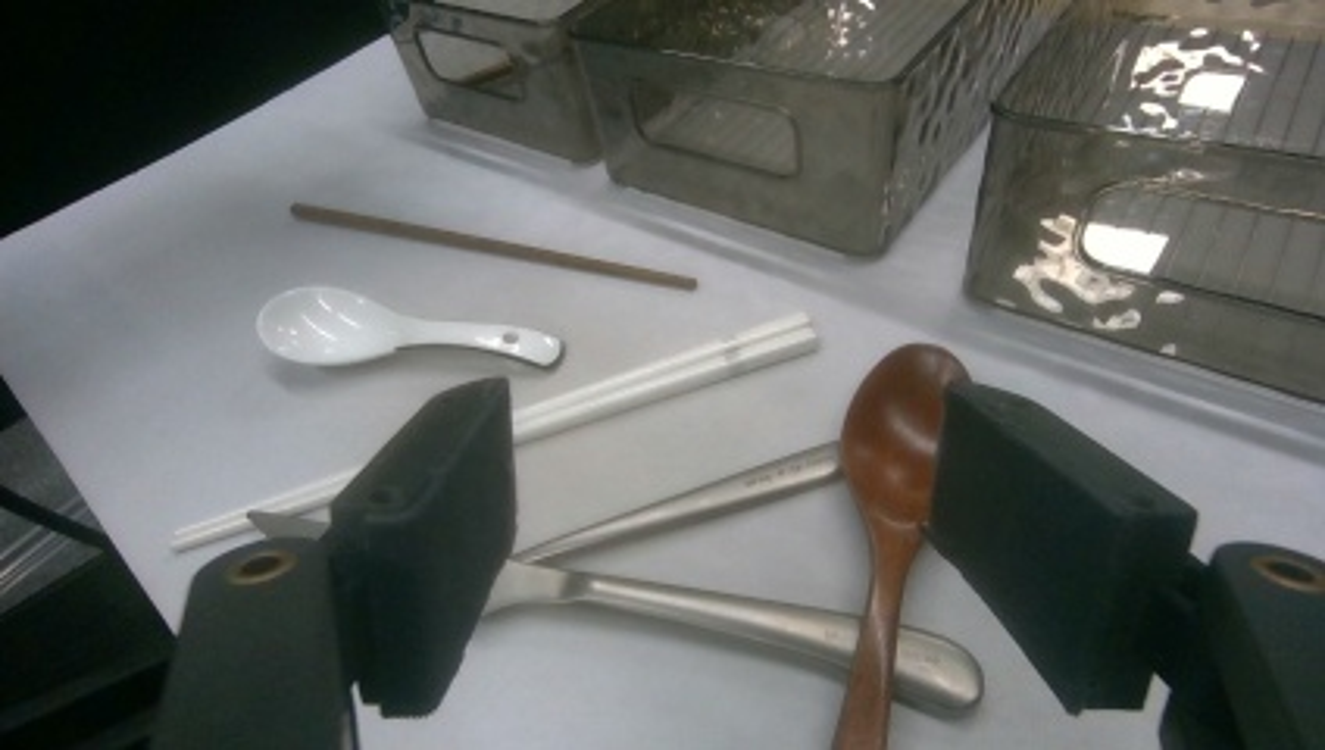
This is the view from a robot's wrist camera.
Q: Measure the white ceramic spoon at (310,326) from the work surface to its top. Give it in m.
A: 0.019m.
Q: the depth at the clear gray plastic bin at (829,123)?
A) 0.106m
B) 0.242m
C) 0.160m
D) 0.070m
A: B
